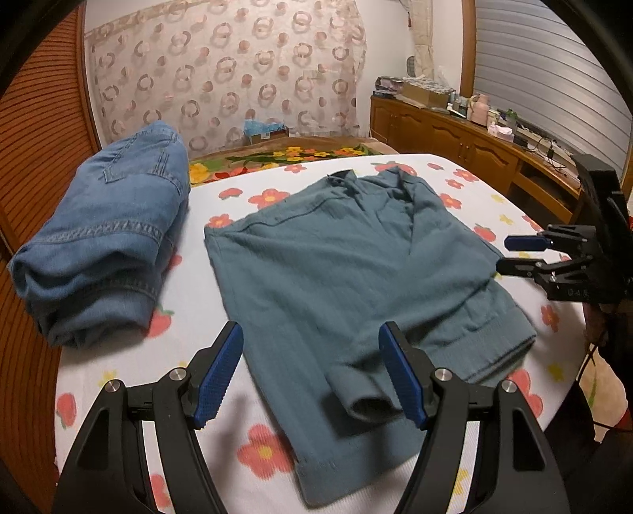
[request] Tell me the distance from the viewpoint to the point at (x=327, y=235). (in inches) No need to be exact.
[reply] Roughly 9 in.
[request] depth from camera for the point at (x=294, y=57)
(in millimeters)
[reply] Close to 1403 mm.
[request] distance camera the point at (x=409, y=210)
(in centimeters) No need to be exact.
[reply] Somewhere near 26 cm.
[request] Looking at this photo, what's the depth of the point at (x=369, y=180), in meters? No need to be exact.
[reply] I'd estimate 0.32 m.
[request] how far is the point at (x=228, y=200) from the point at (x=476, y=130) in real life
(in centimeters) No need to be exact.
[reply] Around 151 cm.
